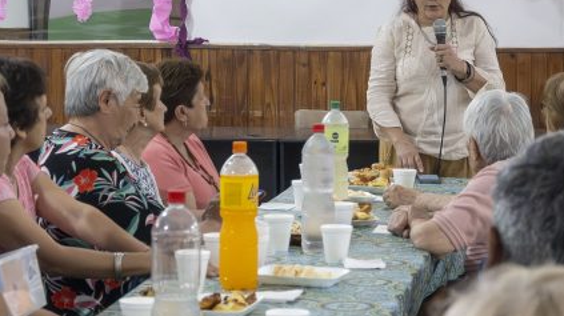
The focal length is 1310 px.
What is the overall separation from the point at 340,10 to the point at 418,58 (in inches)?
158

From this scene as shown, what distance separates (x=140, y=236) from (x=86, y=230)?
24 cm

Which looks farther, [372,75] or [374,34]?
[374,34]

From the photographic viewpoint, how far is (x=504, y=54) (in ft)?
30.4

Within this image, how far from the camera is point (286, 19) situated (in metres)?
9.69

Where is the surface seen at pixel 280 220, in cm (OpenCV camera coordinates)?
(0, 18, 373)

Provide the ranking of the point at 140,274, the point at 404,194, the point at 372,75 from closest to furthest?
the point at 140,274, the point at 404,194, the point at 372,75

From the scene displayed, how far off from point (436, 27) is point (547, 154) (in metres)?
3.48

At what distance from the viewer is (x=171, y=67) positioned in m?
4.98

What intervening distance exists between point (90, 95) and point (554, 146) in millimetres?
2363

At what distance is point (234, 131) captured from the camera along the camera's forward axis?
8.32 m

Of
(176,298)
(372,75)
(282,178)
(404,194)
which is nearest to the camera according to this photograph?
(176,298)

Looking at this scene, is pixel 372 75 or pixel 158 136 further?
pixel 372 75

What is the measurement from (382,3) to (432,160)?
13.0 ft

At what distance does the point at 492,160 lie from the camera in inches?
144

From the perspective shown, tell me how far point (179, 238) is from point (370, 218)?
1.78m

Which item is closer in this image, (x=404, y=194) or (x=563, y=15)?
(x=404, y=194)

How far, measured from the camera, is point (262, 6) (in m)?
9.75

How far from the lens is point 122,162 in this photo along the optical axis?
4177 millimetres

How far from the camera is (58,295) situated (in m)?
3.86

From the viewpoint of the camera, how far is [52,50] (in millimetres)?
9831

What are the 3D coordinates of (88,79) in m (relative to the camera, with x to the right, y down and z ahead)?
(-0.61, -0.25, 4.18)

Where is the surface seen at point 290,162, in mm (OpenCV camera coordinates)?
(48, 24, 7819)
